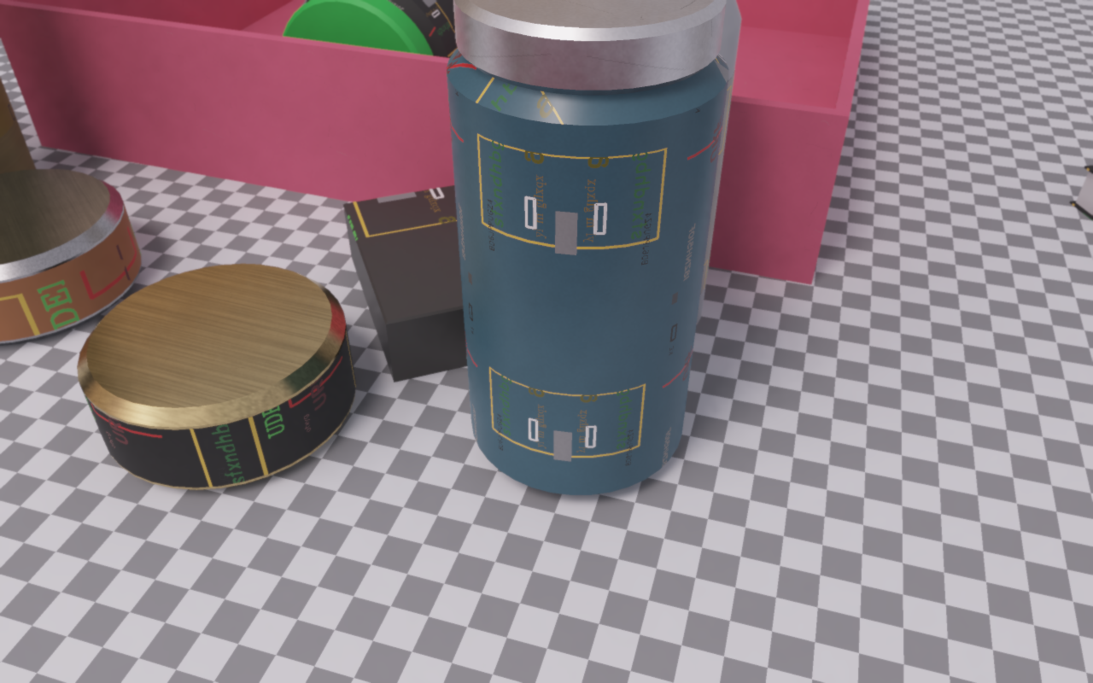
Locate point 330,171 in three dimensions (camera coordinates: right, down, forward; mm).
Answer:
(-102, -80, 423)

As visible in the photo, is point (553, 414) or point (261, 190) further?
point (261, 190)

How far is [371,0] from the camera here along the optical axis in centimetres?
40.5

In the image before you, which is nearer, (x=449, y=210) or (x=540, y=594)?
(x=540, y=594)

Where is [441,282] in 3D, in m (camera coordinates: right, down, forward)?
(-0.039, -0.022, 0.328)

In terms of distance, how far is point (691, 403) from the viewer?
318 millimetres

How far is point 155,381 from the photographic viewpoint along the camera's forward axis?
0.898 feet

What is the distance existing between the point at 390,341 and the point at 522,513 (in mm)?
80

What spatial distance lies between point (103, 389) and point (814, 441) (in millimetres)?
227

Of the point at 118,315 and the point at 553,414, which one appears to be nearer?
the point at 553,414

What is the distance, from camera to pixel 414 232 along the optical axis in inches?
13.96

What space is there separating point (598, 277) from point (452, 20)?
255 millimetres

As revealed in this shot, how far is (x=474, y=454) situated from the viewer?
0.298 meters

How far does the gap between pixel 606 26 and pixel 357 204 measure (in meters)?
0.202

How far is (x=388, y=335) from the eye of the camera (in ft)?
1.024

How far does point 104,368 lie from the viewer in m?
0.278

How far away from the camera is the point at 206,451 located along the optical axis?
10.65 inches
